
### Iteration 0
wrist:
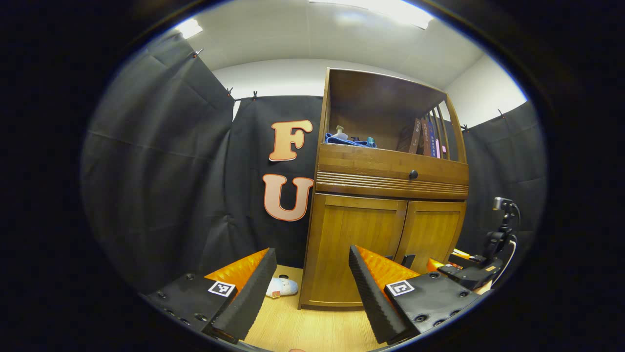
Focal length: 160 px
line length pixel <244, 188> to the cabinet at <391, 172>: 90.1 centimetres
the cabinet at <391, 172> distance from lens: 40.2 centimetres
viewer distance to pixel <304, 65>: 116.2 centimetres

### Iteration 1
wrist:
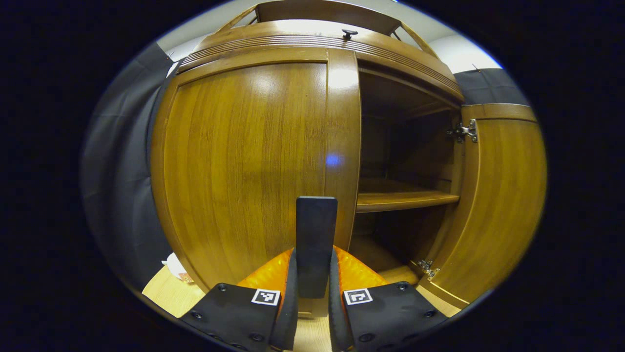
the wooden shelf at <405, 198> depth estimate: 22.3 centimetres

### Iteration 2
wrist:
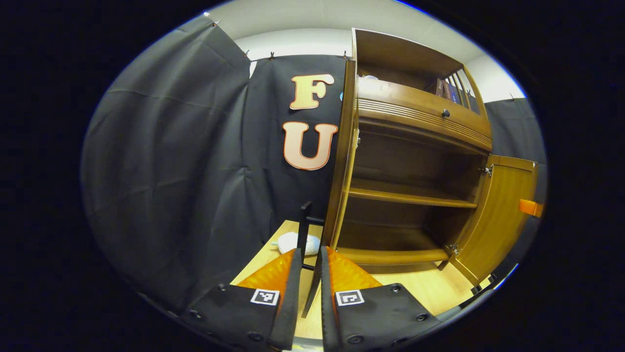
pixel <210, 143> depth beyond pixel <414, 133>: 32.2 centimetres
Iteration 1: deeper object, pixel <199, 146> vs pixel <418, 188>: pixel <418, 188>
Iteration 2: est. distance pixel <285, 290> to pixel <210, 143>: 84.2 centimetres
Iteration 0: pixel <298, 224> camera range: 93.7 centimetres
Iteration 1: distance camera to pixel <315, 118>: 13.7 centimetres
